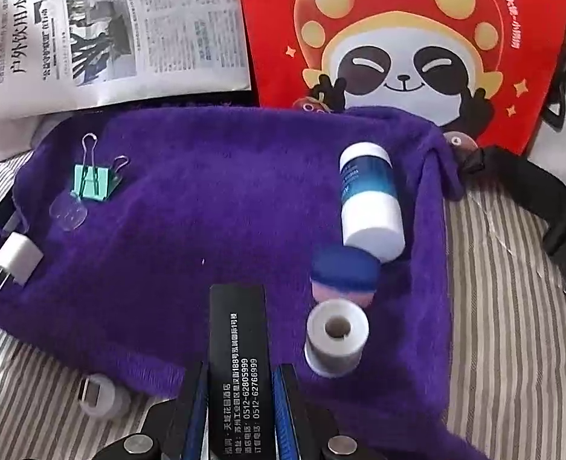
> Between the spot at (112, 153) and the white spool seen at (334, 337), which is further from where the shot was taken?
spot at (112, 153)
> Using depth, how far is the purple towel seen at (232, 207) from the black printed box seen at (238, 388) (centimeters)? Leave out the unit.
16
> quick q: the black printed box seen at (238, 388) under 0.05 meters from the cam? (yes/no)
No
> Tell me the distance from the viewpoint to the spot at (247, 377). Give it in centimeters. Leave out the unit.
11
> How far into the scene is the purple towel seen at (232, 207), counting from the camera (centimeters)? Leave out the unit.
26
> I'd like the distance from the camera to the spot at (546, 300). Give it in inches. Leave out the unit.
8
